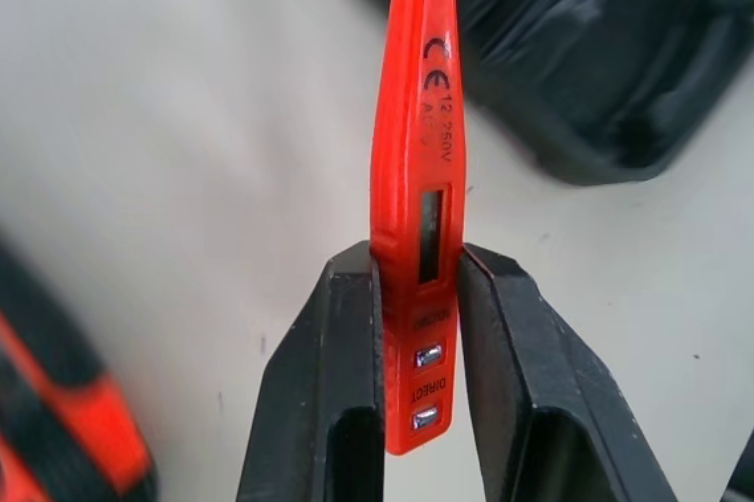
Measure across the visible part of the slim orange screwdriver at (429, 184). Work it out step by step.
Real span ≈ 1.7 cm
Opposite edges: (370, 184), (465, 184)
Apparent span = 465 - 370 = 95 px
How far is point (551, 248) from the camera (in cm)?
18.6
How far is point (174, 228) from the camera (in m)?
0.14
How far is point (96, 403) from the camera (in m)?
0.12
